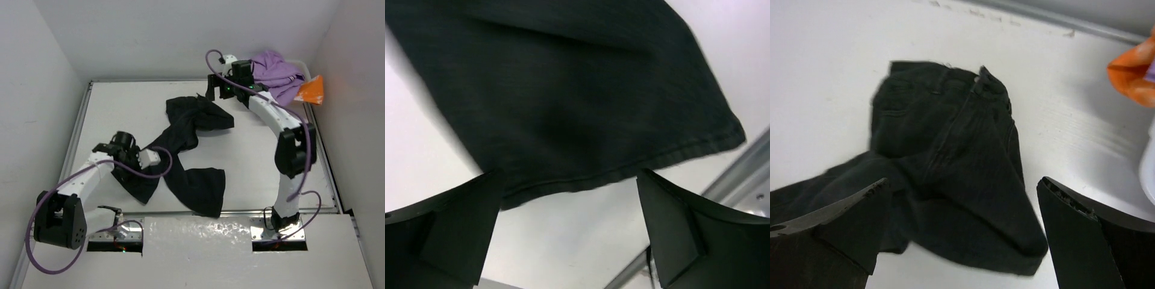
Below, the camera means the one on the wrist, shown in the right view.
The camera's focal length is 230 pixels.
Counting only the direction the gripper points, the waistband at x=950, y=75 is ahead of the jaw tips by 9.0 inches.
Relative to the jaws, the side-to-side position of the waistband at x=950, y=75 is 0.8 inches to the left.
